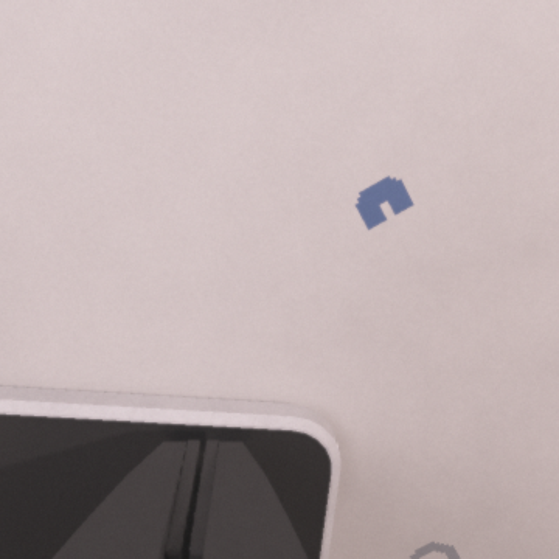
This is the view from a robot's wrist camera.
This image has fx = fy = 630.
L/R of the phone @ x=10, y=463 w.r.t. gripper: left
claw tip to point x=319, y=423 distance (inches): 1
